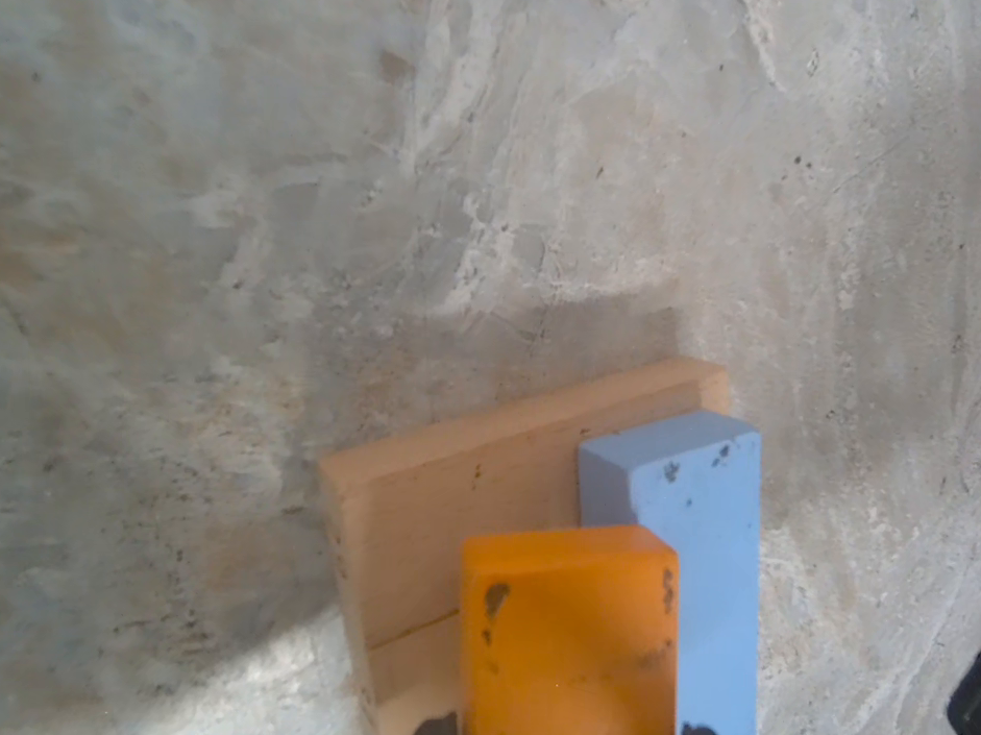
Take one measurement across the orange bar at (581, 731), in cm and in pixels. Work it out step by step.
True size ≈ 2.6 cm
Opposite edges: (465, 731), (673, 731)
Size in pixels = 673 - 465 = 208 px
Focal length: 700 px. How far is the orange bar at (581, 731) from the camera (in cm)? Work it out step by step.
Distance = focal length · true size / size in pixels = 700 · 2.6 / 208 = 8.8 cm
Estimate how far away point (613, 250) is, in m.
0.14
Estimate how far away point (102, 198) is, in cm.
9.0
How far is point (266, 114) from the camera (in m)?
0.10
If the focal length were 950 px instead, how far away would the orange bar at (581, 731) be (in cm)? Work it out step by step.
Distance = focal length · true size / size in pixels = 950 · 2.6 / 208 = 11.9 cm
